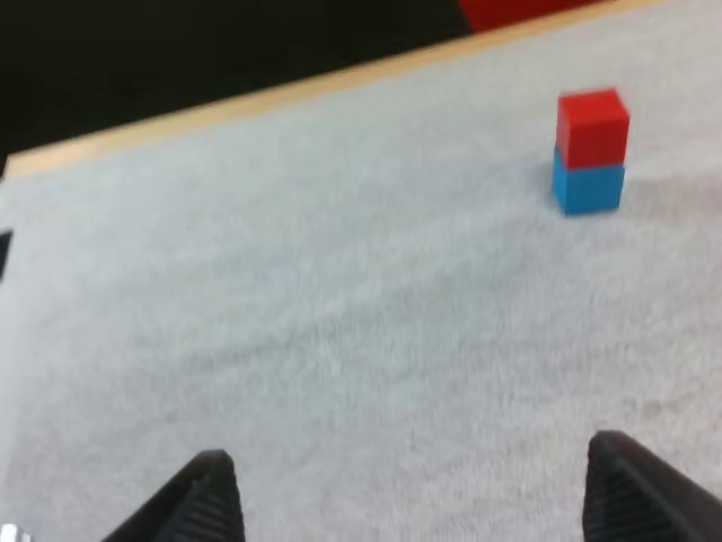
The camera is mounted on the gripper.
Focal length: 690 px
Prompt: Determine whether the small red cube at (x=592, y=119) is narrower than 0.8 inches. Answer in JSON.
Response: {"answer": false}

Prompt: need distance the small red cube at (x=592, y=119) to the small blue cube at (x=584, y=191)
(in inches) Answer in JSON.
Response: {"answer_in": 2.1}

